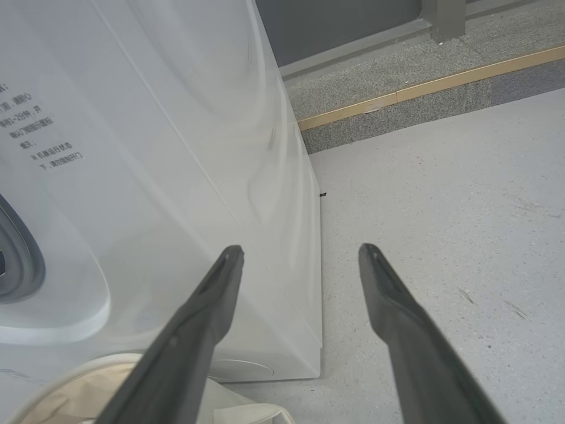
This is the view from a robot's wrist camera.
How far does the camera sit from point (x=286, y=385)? 17.8 in, roughly.
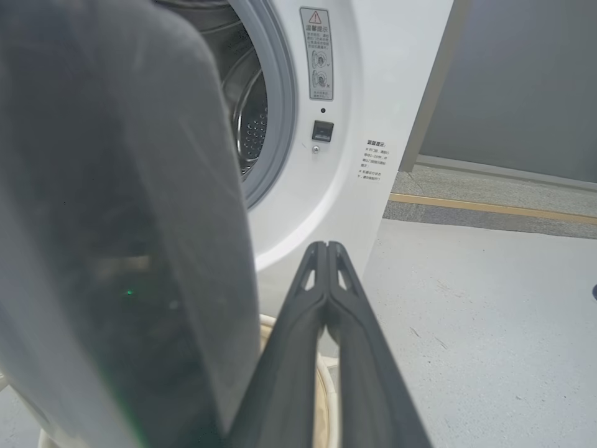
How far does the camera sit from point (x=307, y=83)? 12.1 in, roughly.
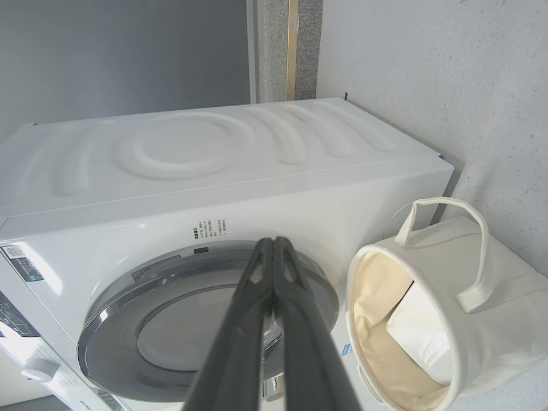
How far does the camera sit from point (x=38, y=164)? 17.6 in, roughly.
